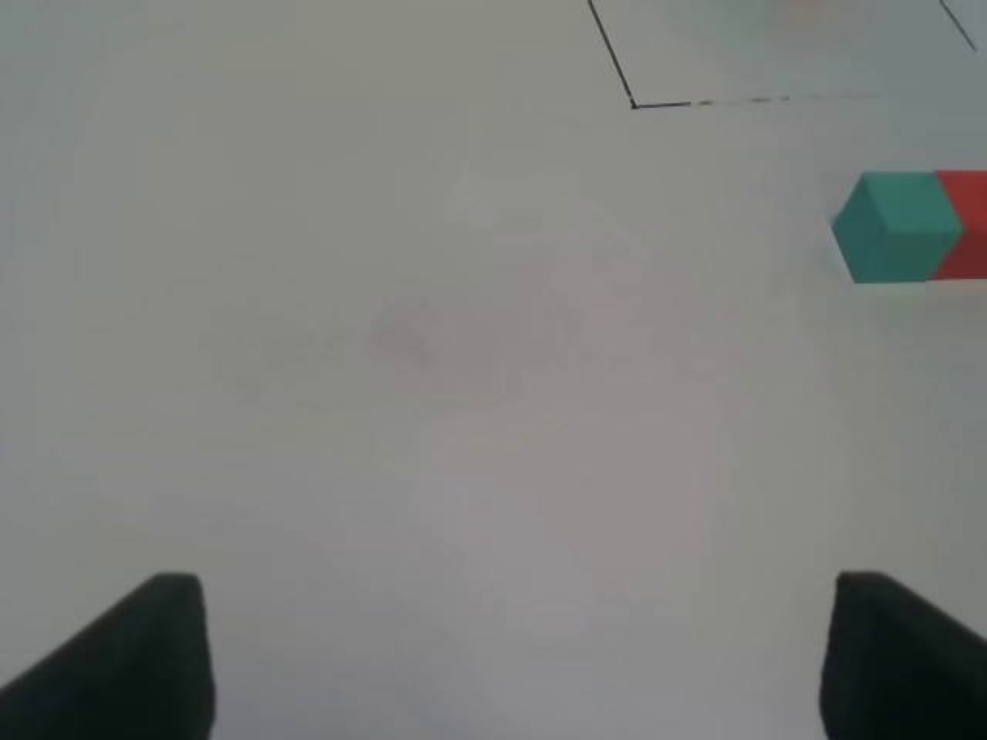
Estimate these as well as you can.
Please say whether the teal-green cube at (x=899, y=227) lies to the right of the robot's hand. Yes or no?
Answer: yes
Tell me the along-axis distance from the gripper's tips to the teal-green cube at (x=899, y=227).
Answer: Something like 341 millimeters.
